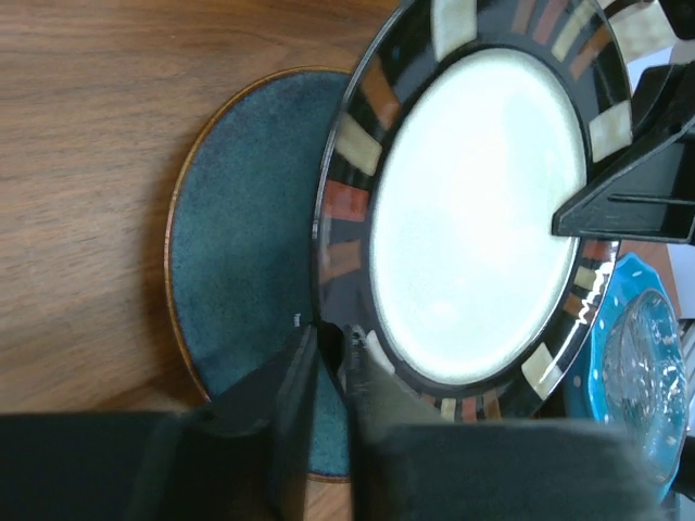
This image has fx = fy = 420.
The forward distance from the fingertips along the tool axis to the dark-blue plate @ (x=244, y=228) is 59 mm.
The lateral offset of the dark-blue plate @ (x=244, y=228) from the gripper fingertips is 41 mm left.
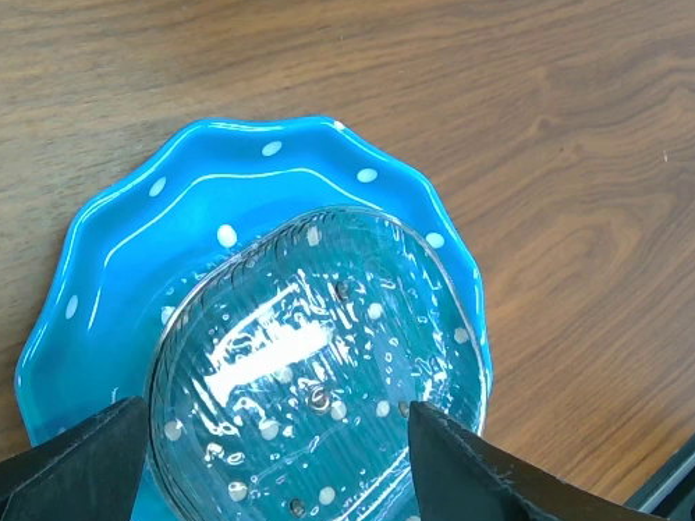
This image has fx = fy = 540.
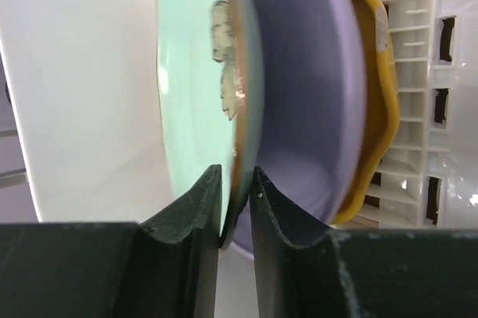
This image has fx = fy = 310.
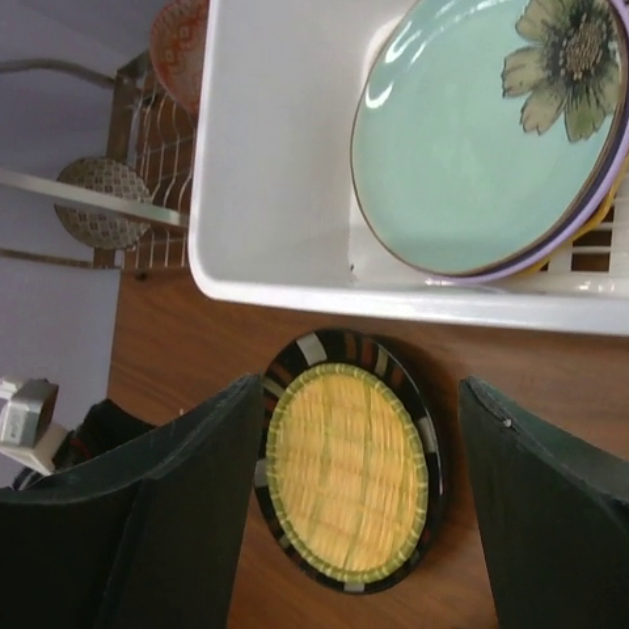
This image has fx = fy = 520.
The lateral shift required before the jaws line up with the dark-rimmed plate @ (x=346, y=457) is 13 mm left.
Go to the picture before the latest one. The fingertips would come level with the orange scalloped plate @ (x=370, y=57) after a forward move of 35 mm.
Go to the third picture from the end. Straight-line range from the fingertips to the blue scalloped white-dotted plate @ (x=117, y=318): 72 mm.
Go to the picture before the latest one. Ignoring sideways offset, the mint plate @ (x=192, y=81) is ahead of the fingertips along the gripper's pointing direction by 90 mm.
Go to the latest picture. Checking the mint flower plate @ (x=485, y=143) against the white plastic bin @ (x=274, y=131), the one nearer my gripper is the mint flower plate.
